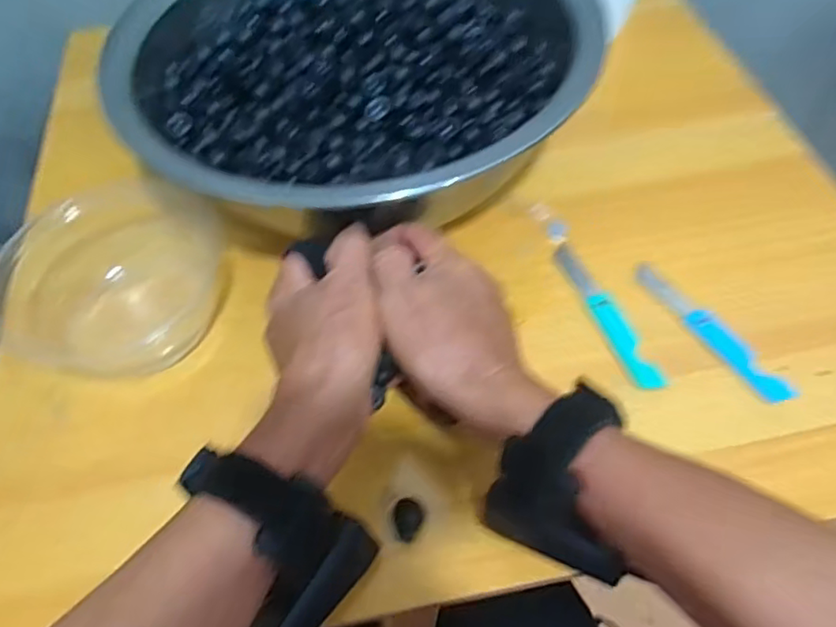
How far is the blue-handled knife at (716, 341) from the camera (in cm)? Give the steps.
Edges: (639, 265), (786, 401)
Actual size parallel to the image plane ≈ 12.6 cm
Size in the image = √((786 - 639)² + (401 - 265)²) = 200 px
Focal length ≈ 600 px
Distance from the camera = focal length · actual size / size in the image = 600 · 12.6 / 200 = 37.8 cm
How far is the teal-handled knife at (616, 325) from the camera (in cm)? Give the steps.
Edges: (561, 242), (653, 390)
Actual size parallel to the image plane ≈ 11.2 cm
Size in the image = √((653 - 561)² + (390 - 242)²) = 174 px
Distance from the camera = focal length · actual size / size in the image = 600 · 11.2 / 174 = 38.6 cm
